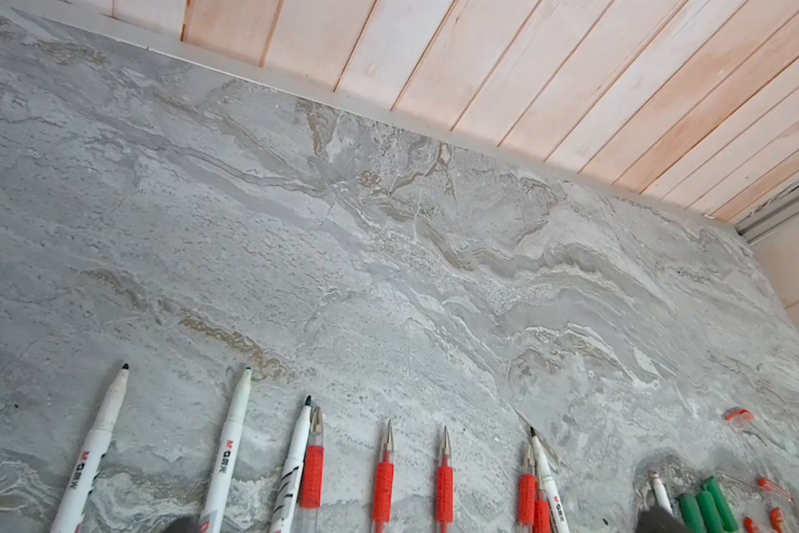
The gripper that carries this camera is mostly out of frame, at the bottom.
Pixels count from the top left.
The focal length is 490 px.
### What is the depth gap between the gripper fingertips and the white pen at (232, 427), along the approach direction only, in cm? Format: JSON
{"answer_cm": 12.7}

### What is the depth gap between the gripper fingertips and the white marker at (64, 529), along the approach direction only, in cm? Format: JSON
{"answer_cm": 7.0}

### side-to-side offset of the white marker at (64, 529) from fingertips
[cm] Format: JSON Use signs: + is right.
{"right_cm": -14.8}

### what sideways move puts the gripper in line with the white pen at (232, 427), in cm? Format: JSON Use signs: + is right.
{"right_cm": -9.8}

